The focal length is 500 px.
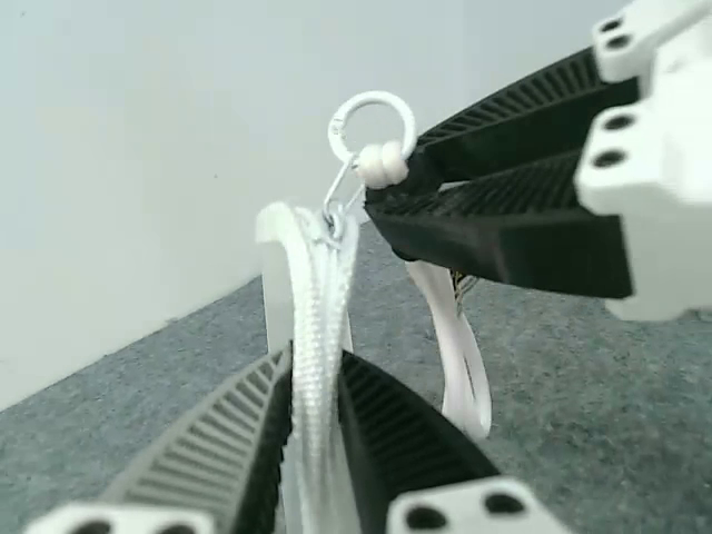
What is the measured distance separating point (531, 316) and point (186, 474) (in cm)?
36.0

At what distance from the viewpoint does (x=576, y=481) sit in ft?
0.93

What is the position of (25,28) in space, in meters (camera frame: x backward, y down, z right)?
(-0.377, -0.182, -0.249)

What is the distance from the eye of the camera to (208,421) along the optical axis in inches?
3.73

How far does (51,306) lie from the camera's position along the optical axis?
46.0cm

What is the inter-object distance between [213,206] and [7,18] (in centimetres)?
22.8

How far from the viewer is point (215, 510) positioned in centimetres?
7.6

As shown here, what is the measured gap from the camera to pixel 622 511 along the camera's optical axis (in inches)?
10.44

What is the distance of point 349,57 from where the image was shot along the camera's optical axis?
0.56m

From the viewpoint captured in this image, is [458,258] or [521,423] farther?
[521,423]

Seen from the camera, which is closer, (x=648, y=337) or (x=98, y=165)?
(x=648, y=337)

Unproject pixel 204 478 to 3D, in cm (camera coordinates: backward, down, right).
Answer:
(-8.1, 3.4, -2.4)

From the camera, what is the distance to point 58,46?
39.4 centimetres

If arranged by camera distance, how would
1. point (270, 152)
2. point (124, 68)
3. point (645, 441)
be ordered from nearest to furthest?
point (645, 441), point (124, 68), point (270, 152)

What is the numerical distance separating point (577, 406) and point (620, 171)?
27.6 cm

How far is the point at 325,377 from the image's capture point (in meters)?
0.12

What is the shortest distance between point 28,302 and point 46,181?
109mm

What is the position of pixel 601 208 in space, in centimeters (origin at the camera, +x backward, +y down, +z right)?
(-8.9, -1.1, 4.4)

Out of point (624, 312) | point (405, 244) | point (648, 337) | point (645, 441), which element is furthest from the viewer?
point (648, 337)

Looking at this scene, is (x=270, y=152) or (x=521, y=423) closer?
(x=521, y=423)

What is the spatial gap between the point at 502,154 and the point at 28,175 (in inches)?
16.03

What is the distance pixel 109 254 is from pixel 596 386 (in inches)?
16.86

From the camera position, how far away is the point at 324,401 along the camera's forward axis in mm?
116
